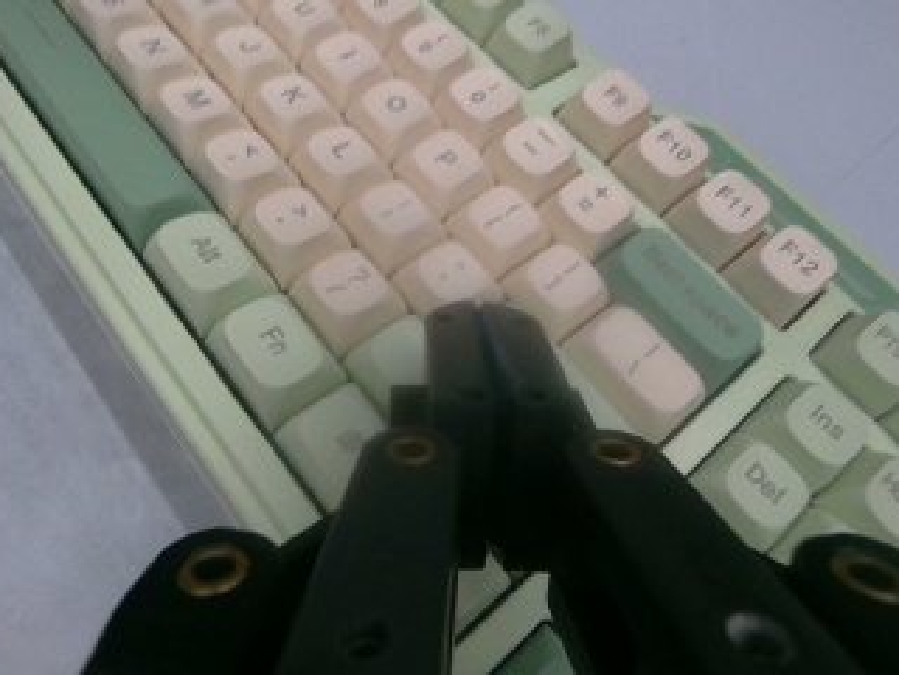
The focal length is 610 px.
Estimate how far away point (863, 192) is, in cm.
21.4
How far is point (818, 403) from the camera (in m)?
0.120
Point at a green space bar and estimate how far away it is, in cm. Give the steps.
Pixel: (139, 181)
Edges: (52, 128), (116, 82)
Size in the image = sqrt((116 - 52)^2 + (128 - 82)^2) = 79 px
Actual size ≈ 1.7 cm
Distance from the camera = focal length * actual size / size in the image = 610 * 1.7 / 79 = 13.1 cm
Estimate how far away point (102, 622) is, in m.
0.110
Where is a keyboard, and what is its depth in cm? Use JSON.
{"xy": [302, 170], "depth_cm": 13.4}
